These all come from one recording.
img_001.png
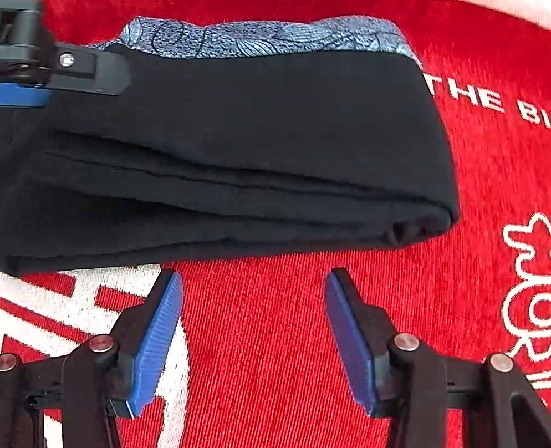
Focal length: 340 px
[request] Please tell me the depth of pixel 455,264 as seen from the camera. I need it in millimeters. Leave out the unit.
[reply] 188
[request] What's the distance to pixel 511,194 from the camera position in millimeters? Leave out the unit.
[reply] 209
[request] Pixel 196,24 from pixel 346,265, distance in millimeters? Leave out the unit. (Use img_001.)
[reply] 251
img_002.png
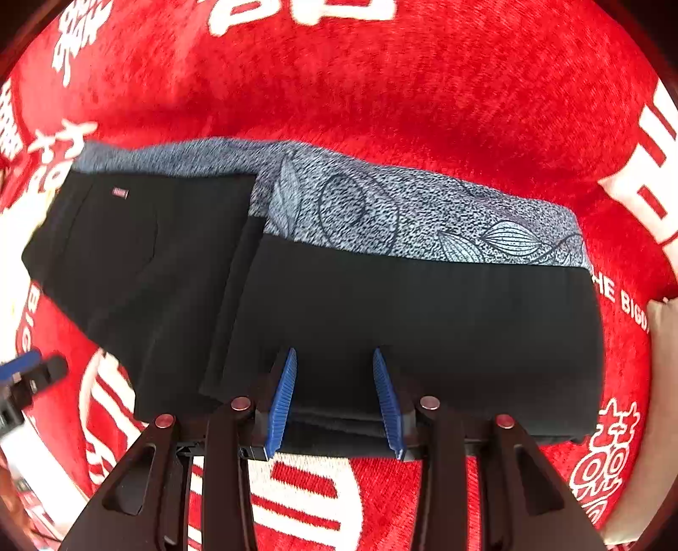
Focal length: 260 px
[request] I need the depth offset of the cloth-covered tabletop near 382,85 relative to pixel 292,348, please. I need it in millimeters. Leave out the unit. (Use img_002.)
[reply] 28
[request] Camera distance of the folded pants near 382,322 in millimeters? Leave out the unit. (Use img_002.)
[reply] 122
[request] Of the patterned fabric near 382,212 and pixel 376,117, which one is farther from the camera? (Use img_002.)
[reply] pixel 376,117
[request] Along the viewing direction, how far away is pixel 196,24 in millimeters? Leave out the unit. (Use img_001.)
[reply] 272
